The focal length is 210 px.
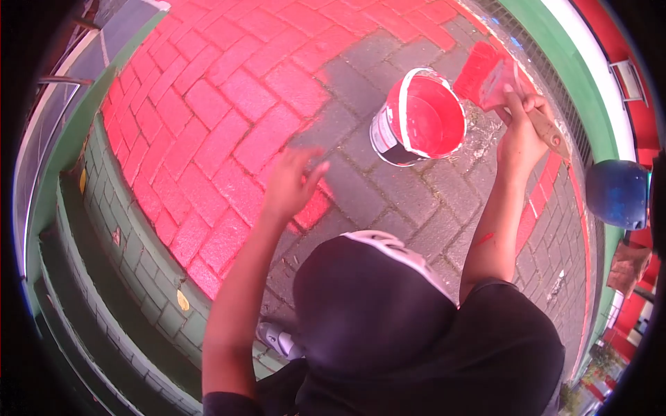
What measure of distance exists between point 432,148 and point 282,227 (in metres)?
0.395

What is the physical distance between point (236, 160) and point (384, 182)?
0.413 m

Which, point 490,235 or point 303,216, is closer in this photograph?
point 490,235

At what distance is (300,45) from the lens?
0.510 metres

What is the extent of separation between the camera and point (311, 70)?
20.63 inches

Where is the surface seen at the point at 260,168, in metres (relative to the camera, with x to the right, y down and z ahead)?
(-0.216, -0.103, 0.543)

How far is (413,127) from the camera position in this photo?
1.555 ft

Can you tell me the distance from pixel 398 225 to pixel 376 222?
6.1 cm

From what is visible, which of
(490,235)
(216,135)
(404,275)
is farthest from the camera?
(216,135)

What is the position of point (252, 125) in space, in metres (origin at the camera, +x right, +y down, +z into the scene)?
(-0.248, -0.226, 0.529)

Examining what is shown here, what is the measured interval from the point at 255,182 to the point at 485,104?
0.549 meters

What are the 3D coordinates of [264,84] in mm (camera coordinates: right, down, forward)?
(-220, -354, 517)

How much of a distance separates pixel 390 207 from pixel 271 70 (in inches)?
20.83

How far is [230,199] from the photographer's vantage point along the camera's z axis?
55.3cm

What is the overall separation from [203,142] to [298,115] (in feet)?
1.004

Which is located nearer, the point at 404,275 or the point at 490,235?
the point at 404,275

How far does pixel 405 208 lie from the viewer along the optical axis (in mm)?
560

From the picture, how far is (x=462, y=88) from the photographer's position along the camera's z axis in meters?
0.259

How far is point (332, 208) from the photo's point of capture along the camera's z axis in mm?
563

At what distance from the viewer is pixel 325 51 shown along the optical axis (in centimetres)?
51.9

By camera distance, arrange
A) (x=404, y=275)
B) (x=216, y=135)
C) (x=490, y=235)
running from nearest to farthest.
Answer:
(x=404, y=275), (x=490, y=235), (x=216, y=135)

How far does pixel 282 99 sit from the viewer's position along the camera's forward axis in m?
0.525
